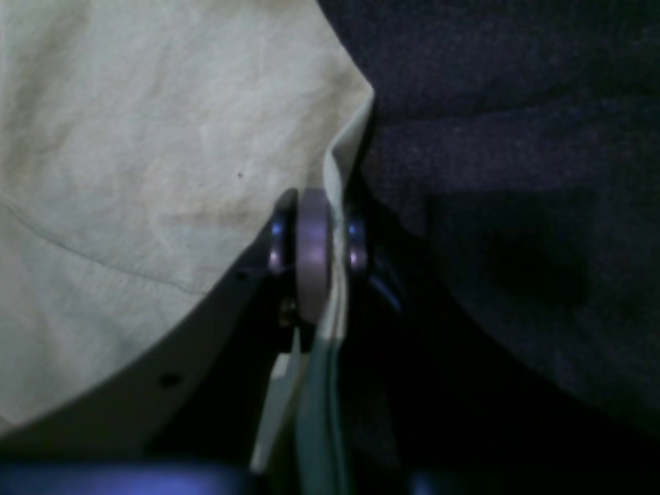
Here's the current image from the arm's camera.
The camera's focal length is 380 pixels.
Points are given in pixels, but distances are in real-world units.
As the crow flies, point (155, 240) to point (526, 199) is 4.9 inches.
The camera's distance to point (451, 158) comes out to 4.3 inches.
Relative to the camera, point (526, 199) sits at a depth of 4.2 inches.
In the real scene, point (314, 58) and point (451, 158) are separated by 2.0 inches, point to point.
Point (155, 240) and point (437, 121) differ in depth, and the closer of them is point (437, 121).
